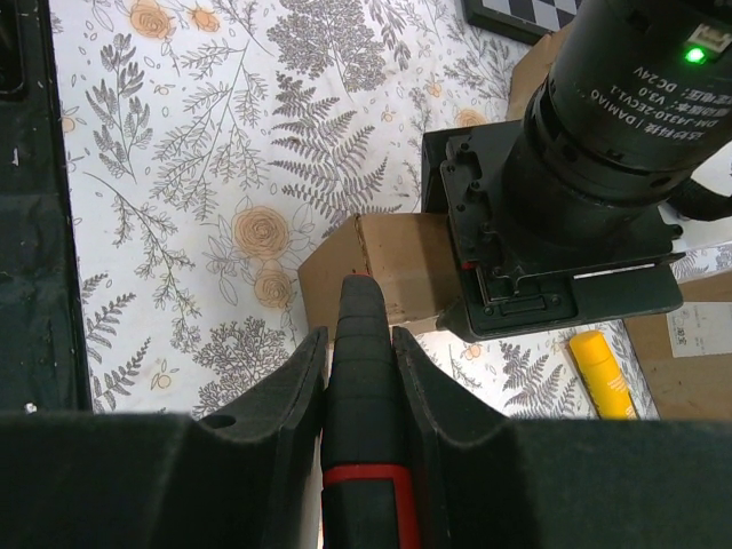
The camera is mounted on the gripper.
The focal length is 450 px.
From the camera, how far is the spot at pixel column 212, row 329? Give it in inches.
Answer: 11.3
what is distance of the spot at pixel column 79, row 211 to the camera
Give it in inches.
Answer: 10.7
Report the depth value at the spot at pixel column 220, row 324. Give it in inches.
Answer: 11.4
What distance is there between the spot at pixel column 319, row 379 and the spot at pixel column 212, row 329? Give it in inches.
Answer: 8.2
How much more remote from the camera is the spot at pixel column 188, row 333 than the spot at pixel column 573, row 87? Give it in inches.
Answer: 6.1
